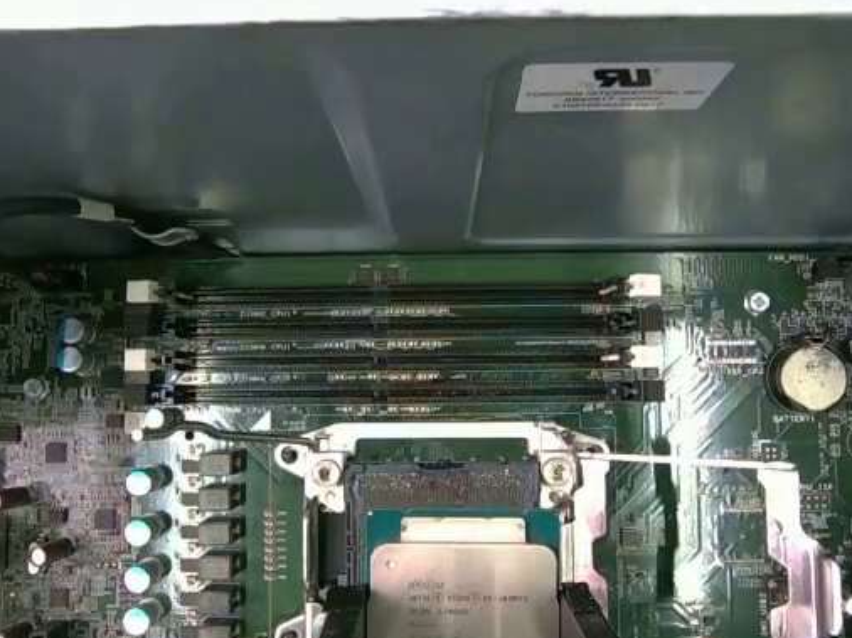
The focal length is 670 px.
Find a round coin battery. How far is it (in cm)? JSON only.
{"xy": [810, 377], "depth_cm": 20.1}
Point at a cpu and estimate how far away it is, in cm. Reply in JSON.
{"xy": [462, 630], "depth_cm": 14.9}
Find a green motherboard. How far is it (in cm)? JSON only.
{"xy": [714, 526], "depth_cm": 20.4}
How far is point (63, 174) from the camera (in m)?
0.14
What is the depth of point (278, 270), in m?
0.21
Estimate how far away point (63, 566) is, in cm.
20.8
